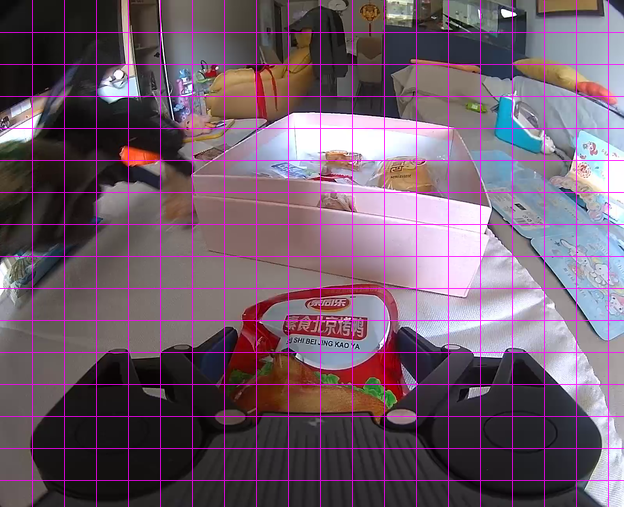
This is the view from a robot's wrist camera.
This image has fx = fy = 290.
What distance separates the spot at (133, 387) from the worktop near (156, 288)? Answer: 151 millimeters
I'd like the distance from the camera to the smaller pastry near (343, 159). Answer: 320 millimeters
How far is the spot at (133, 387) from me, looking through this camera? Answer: 61 millimeters
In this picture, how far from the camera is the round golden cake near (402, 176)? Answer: 249 millimeters
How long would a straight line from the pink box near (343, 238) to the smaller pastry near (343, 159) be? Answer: 178 millimeters
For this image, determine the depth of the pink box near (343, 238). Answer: 177 millimeters
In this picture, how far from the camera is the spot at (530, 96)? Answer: 970 millimeters
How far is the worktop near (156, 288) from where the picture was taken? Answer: 193 millimeters
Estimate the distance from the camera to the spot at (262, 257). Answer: 209 millimeters
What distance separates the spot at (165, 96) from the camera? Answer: 2221 millimeters
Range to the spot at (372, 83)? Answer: 2593 millimeters
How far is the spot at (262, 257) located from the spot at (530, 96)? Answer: 1579 millimeters
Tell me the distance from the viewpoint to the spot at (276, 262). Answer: 209 millimeters
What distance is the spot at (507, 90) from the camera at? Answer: 1144 millimeters
